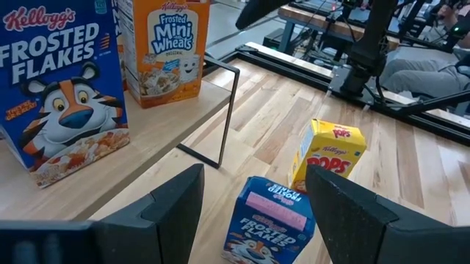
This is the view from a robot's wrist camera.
<question>I'd like the distance from the camera to the blue box @ (268, 221).
[A] 21.5 cm [B] 42.2 cm</question>
<answer>A</answer>
<question>Which direction, left or right, aligns the end effector with the blue box @ (268, 221)?
[A] left [B] right</question>
<answer>B</answer>
<question>Vertically, in the gripper's view, how far is the blue box @ (268, 221) from the jaws' center line?
[A] 9.2 cm up [B] 9.2 cm down</question>
<answer>B</answer>
